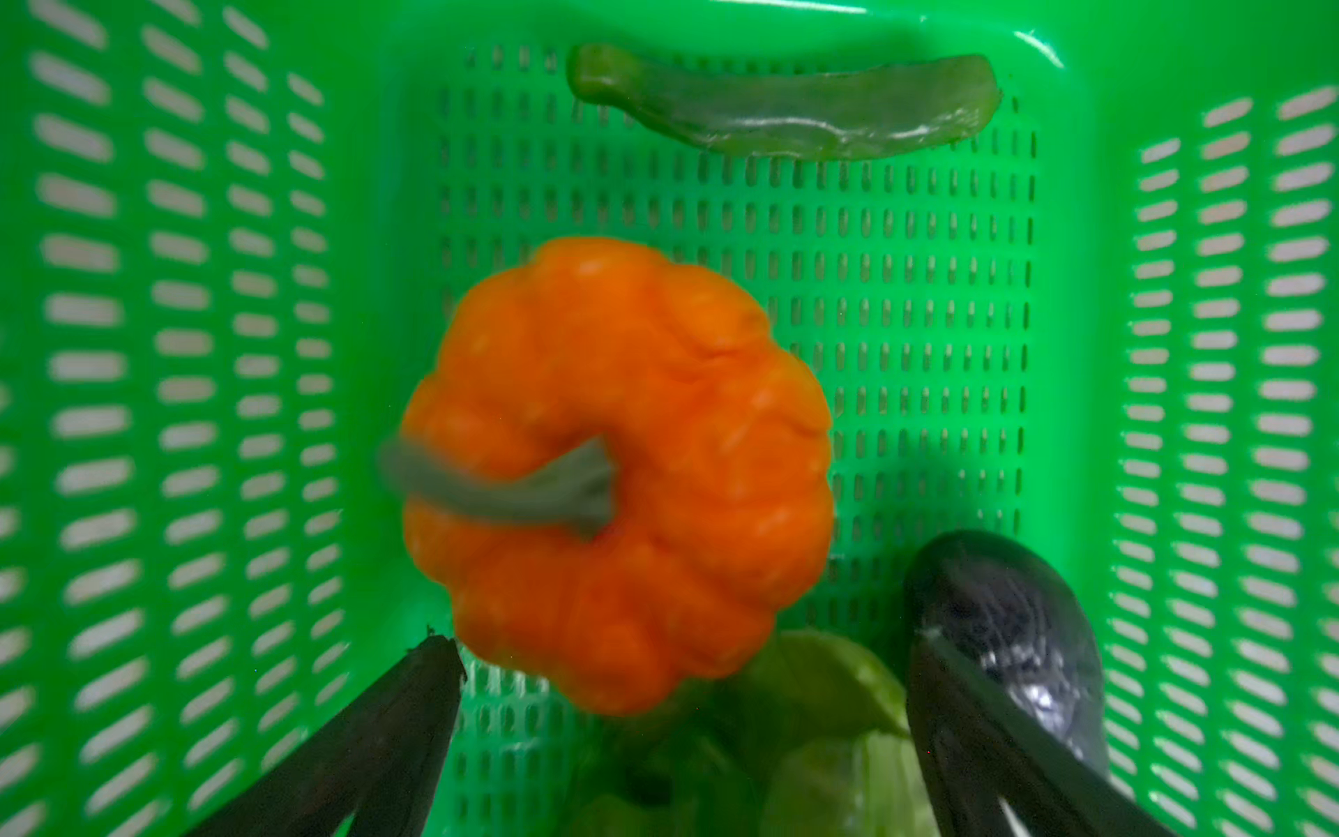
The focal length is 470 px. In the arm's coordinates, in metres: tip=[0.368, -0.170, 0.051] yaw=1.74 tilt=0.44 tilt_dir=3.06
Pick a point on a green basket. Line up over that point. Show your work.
Green basket: pixel (1053, 298)
Going straight down, the gripper lands at: (657, 588)
Gap right in the image ≈ 0.119 m
Gap up in the image ≈ 0.076 m
Image right, in the arm's axes = (cos(yaw), sin(yaw)) = (cos(1.74), sin(1.74)) = (-0.168, 0.986)
Image up, in the arm's axes = (-sin(yaw), cos(yaw)) = (-0.986, -0.168)
Move = gap right × image right + gap up × image up = 0.119 × (-0.168, 0.986) + 0.076 × (-0.986, -0.168) = (-0.095, 0.105) m
Target = tip + move = (0.368, -0.170) + (-0.095, 0.105) = (0.273, -0.065) m
Distance to move = √((-0.095)² + 0.105²) = 0.142 m
Lined up already (within 0.02 m)? 0.142 ≥ 0.02, so no
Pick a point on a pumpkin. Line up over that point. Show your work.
Pumpkin: pixel (607, 460)
Going straight down, the gripper lands at: (657, 588)
Gap right in the image ≈ -0.012 m
Gap up in the image ≈ 0.043 m
Image right, in the arm's axes = (cos(yaw), sin(yaw)) = (cos(1.74), sin(1.74)) = (-0.168, 0.986)
Image up, in the arm's axes = (-sin(yaw), cos(yaw)) = (-0.986, -0.168)
Move = gap right × image right + gap up × image up = -0.012 × (-0.168, 0.986) + 0.043 × (-0.986, -0.168) = (-0.040, -0.019) m
Target = tip + move = (0.368, -0.170) + (-0.040, -0.019) = (0.328, -0.189) m
Distance to move = √((-0.040)² + (-0.019)²) = 0.044 m
Lined up already (within 0.02 m)? 0.044 ≥ 0.02, so no
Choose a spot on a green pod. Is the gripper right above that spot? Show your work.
Green pod: pixel (895, 109)
Going straight down, the gripper lands at: (657, 588)
Gap right in the image ≈ 0.057 m
Gap up in the image ≈ 0.115 m
Image right, in the arm's axes = (cos(yaw), sin(yaw)) = (cos(1.74), sin(1.74)) = (-0.168, 0.986)
Image up, in the arm's axes = (-sin(yaw), cos(yaw)) = (-0.986, -0.168)
Move = gap right × image right + gap up × image up = 0.057 × (-0.168, 0.986) + 0.115 × (-0.986, -0.168) = (-0.123, 0.037) m
Target = tip + move = (0.368, -0.170) + (-0.123, 0.037) = (0.245, -0.133) m
Distance to move = √((-0.123)² + 0.037²) = 0.128 m
Lined up (within 0.02 m)? 0.128 ≥ 0.02, so no
